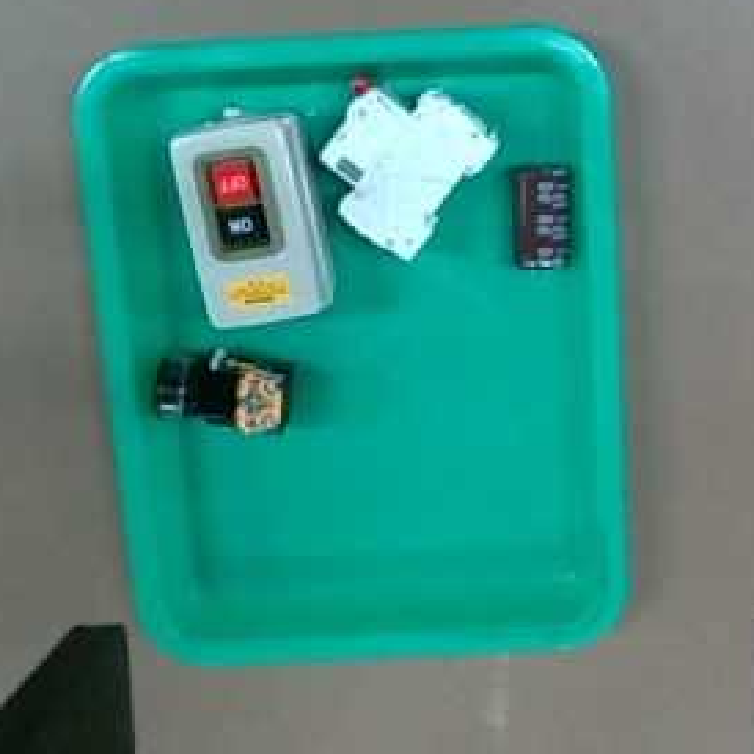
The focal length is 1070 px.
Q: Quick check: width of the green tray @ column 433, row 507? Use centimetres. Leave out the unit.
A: 26.1
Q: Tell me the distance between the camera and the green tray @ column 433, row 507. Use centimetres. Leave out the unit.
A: 59.1
